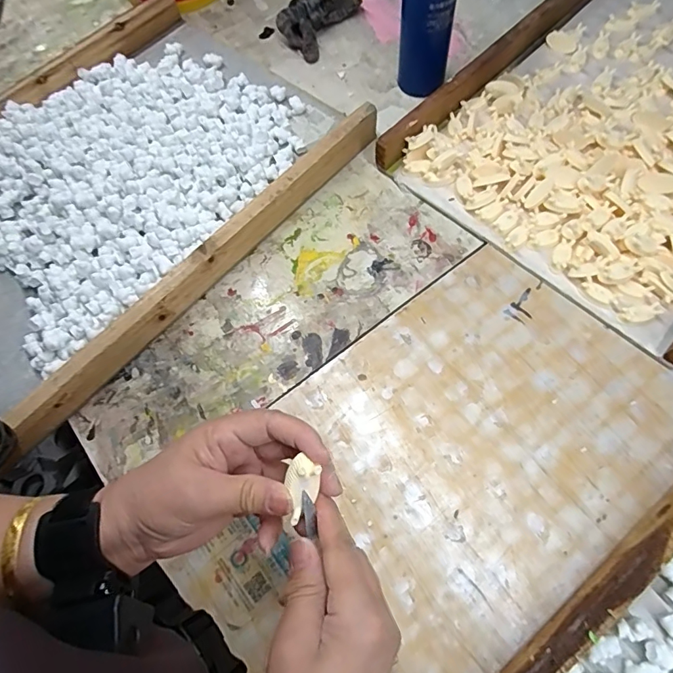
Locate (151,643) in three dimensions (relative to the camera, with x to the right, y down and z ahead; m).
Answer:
(-0.104, 0.175, 0.262)

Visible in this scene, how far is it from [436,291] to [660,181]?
0.920 feet

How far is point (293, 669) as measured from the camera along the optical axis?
0.704 feet

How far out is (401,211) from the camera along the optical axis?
1.779 feet

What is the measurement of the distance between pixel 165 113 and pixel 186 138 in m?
0.06

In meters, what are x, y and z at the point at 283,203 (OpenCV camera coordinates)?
(-0.058, -0.150, 0.521)

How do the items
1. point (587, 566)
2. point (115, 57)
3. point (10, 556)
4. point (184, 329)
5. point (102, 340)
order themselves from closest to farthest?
point (10, 556)
point (587, 566)
point (102, 340)
point (184, 329)
point (115, 57)

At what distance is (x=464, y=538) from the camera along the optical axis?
15.55 inches

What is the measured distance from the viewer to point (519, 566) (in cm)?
38.2

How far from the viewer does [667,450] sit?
40.9cm

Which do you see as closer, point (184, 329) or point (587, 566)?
point (587, 566)

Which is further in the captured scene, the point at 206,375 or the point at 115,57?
the point at 115,57

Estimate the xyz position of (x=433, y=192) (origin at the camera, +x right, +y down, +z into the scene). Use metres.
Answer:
(0.116, -0.171, 0.543)

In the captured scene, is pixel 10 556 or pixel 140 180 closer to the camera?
pixel 10 556

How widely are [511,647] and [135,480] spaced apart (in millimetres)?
320

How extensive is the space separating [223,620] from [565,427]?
34.9 cm

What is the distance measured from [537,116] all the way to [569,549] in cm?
49.7

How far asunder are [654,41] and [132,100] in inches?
27.44

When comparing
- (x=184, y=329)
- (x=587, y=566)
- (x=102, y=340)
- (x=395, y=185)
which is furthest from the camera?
(x=395, y=185)

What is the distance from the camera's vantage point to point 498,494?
0.41 meters

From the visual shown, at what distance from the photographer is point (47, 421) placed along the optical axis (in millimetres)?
443

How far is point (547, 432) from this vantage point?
425 millimetres

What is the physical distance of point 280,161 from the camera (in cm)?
56.7
